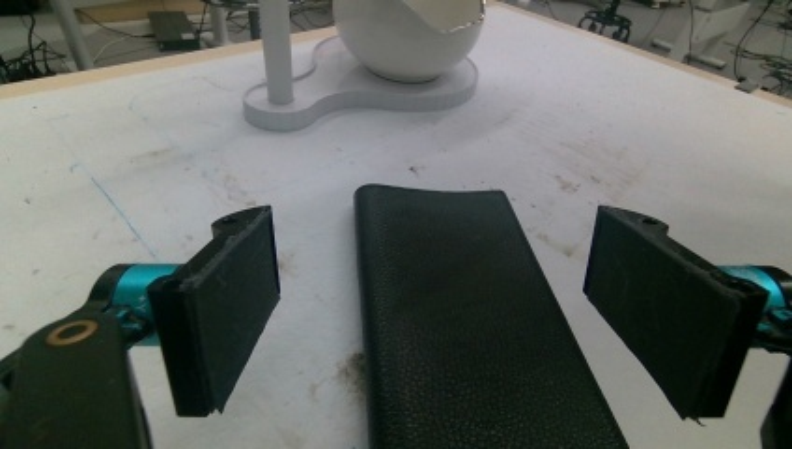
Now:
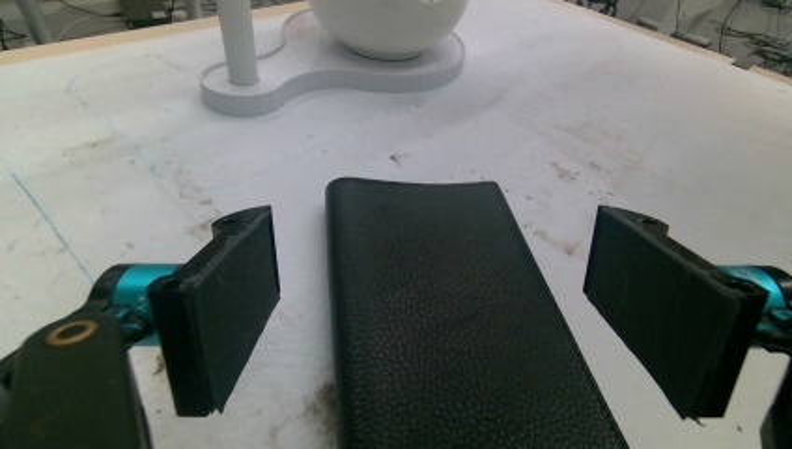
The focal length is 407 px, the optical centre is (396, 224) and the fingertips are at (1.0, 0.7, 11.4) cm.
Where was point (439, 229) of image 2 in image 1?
[453, 229]
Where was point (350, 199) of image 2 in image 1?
[375, 202]
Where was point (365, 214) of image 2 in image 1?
[388, 215]
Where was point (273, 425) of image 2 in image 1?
[313, 383]
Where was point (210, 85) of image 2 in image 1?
[251, 103]
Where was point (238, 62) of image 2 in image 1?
[276, 83]
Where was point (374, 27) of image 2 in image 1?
[396, 53]
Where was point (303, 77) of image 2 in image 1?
[332, 97]
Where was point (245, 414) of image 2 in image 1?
[289, 373]
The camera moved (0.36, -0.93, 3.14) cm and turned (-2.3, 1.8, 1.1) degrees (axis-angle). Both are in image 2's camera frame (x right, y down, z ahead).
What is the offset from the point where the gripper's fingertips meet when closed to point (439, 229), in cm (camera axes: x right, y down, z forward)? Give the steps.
Same point in image 1: (453, 229)
Lens distortion: small
Corrected for the turn = (453, 229) rotated by (2.3, -1.8, -1.1) degrees = (440, 212)
Disparity in y = 212 - 229 = -17 px
Pixels from centre = 212 - 224 = -12 px
Depth = (focal length · move down - pixels from centre · move ahead) / disparity = (407 · (-0.93) - (-12) · 3.14) / (-17) = (-378.51 - (-37.68)) / (-17) = -340.83 / (-17) = 20.0 cm
Right of the camera = (x - centre x) · depth / focal length = (439 - 396) · 20.0 / 407 = 2.1 cm
Down from the camera = (y - centre y) · depth / focal length = (229 - 224) · 20.0 / 407 = 0.2 cm
From the fingertips = (right, down, depth) - fingertips = (2.1, 0.2, 20.0) - (1.0, 0.7, 11.4) = (1.1, -0.5, 8.6) cm
Between the fingers? no
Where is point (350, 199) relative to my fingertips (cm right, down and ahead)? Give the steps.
Same point in image 1: (375, 202)
Lens distortion: small
Corrected for the turn = (375, 202) rotated by (2.3, -1.8, -1.1) degrees = (361, 186)
Disparity in y = 186 - 199 = -13 px
Pixels from centre = 186 - 224 = -38 px
Depth = (focal length · move down - pixels from centre · move ahead) / disparity = (407 · (-0.93) - (-38) · 3.14) / (-13) = (-378.51 - (-119.32)) / (-13) = -259.19 / (-13) = 19.9 cm
Right of the camera = (x - centre x) · depth / focal length = (350 - 396) · 19.9 / 407 = -2.2 cm
Down from the camera = (y - centre y) · depth / focal length = (199 - 224) · 19.9 / 407 = -1.2 cm
From the fingertips = (right, down, depth) - fingertips = (-2.2, -1.2, 19.9) - (1.0, 0.7, 11.4) = (-3.2, -1.9, 8.5) cm
Between the fingers? no
